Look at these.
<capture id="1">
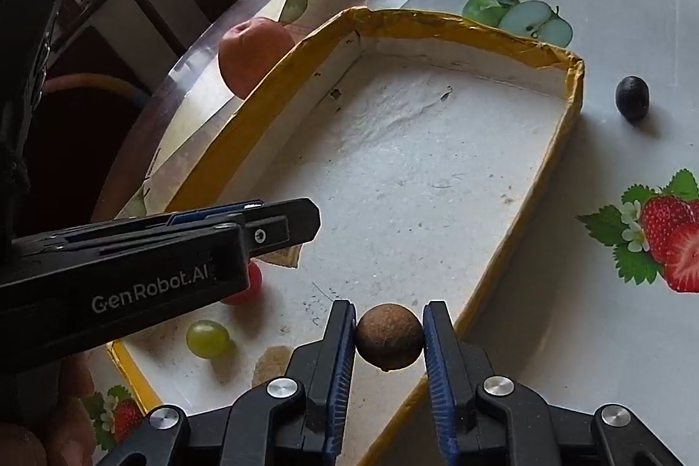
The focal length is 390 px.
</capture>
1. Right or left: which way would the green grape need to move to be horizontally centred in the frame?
right
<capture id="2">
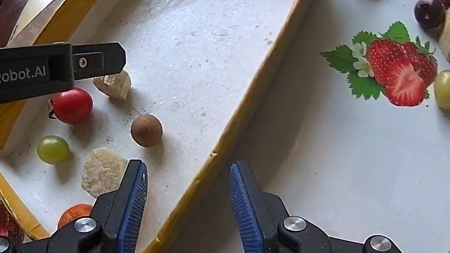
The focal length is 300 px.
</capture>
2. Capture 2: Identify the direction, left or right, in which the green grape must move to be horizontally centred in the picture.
right
